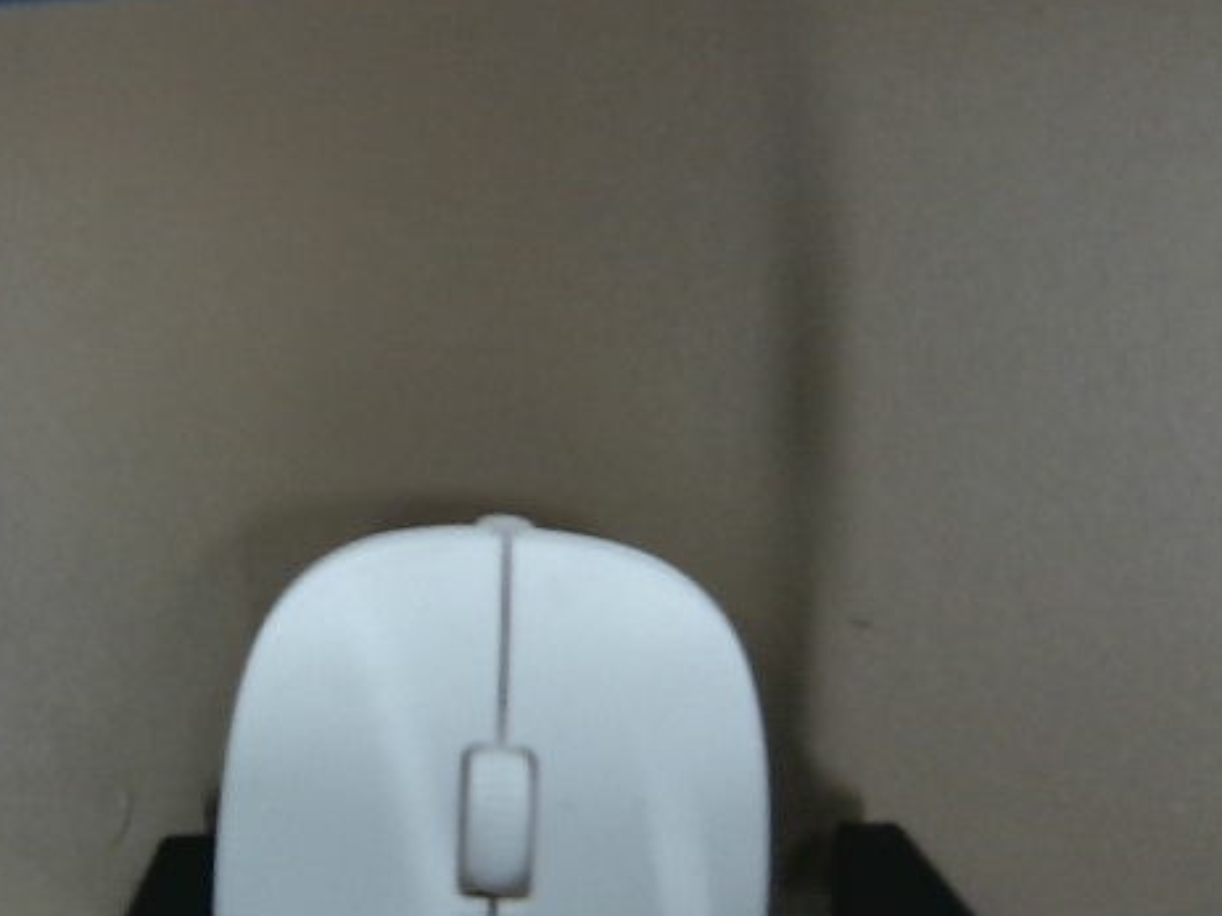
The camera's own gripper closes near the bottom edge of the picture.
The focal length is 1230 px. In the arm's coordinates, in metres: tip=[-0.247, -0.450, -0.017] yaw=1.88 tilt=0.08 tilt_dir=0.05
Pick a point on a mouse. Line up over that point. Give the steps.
Mouse: pixel (492, 856)
Going straight down, the gripper lands at: (525, 874)
Offset right in the image: about -0.005 m
Offset up in the image: about 0.017 m
Image right, in the arm's axes = (cos(yaw), sin(yaw)) = (cos(1.88), sin(1.88)) = (-0.304, 0.953)
Image up, in the arm's axes = (-sin(yaw), cos(yaw)) = (-0.953, -0.304)
Move = offset right * image right + offset up * image up = -0.005 * (-0.304, 0.953) + 0.017 * (-0.953, -0.304) = (-0.015, -0.010) m
Target = tip + move = (-0.247, -0.450) + (-0.015, -0.010) = (-0.262, -0.460) m
Distance to move = sqrt((-0.015)^2 + (-0.010)^2) = 0.018 m
Lined up already (within 0.02 m)? 0.018 < 0.02, so yes
